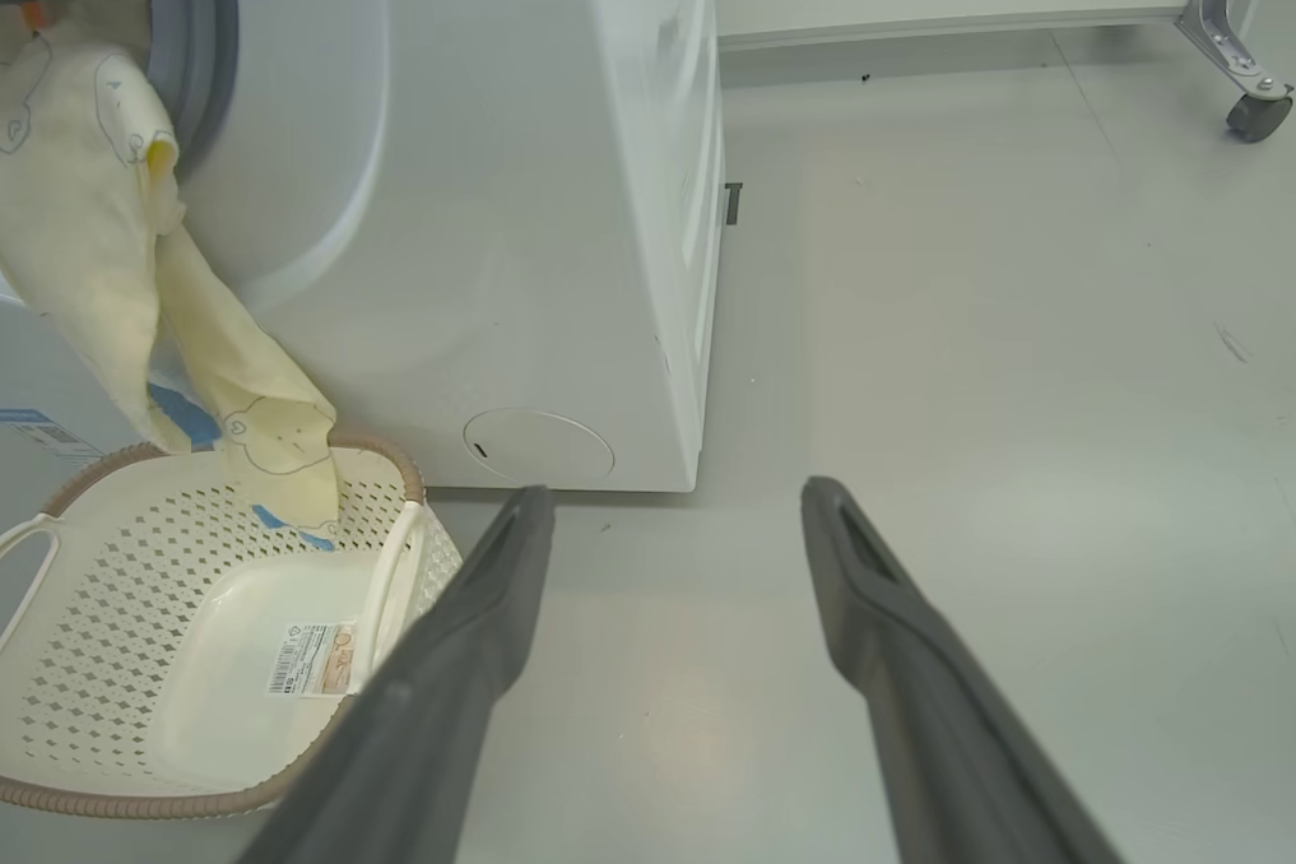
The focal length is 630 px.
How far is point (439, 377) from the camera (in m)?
0.393
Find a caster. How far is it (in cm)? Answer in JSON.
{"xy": [1255, 119], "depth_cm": 68.6}
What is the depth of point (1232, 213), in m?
0.640
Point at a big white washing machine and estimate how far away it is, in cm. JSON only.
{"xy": [445, 116], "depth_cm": 24.8}
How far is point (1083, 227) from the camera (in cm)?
65.3
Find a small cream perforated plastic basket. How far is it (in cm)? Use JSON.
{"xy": [134, 715], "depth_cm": 45.3}
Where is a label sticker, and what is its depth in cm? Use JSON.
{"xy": [315, 651], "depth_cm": 47.6}
